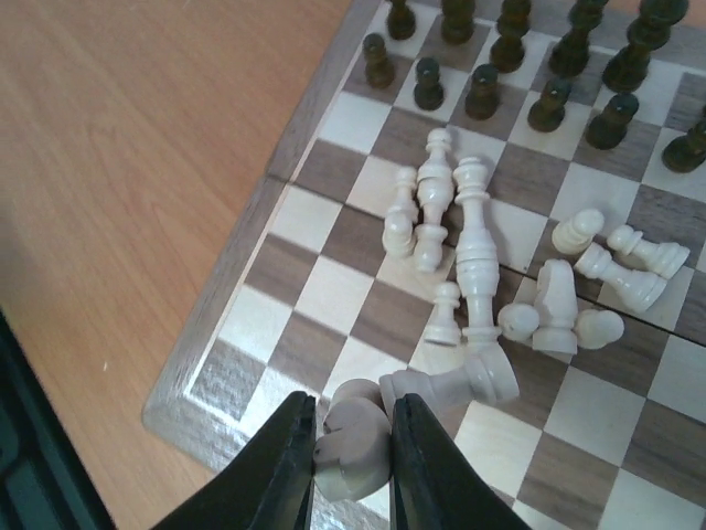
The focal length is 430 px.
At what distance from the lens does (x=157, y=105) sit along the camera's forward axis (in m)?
0.29

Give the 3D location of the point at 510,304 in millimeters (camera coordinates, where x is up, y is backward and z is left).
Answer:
(-17, -178, -65)

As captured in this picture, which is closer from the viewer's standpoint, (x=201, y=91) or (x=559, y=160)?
(x=559, y=160)

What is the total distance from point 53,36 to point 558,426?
0.42 metres

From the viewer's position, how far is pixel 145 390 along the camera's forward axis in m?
0.25

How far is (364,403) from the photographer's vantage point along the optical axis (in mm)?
96

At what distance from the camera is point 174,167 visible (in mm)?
277

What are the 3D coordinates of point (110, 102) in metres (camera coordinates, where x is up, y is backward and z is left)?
(0.113, -0.301, 0.170)

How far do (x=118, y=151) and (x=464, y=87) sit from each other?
227 mm

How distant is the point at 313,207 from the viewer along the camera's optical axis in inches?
8.73

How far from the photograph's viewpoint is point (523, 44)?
218mm

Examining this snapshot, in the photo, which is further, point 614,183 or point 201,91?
point 201,91

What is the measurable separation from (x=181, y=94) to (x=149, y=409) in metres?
0.20

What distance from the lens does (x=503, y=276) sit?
194 millimetres

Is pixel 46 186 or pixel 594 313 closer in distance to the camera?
pixel 594 313

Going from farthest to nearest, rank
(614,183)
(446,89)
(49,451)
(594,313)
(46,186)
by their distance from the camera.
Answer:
1. (46,186)
2. (49,451)
3. (446,89)
4. (614,183)
5. (594,313)

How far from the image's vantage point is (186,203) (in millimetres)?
269

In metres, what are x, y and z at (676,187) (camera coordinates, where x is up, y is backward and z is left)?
(0.033, -0.187, -0.142)

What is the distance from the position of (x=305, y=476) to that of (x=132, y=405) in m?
0.21

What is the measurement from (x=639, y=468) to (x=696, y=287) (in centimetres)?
7.7

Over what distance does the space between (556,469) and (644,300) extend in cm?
7.6

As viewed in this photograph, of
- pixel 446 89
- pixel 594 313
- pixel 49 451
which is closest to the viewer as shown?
pixel 594 313

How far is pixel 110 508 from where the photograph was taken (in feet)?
0.77

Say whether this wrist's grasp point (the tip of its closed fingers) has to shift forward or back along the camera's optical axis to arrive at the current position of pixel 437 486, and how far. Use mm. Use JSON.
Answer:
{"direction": "back", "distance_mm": 40}

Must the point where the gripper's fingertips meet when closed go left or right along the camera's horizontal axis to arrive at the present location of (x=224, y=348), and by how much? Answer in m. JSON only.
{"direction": "left", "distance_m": 0.065}

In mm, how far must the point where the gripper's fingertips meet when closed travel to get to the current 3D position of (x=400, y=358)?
103

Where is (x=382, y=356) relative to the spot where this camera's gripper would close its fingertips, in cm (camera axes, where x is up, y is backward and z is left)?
(-1.0, -10.3, -1.2)
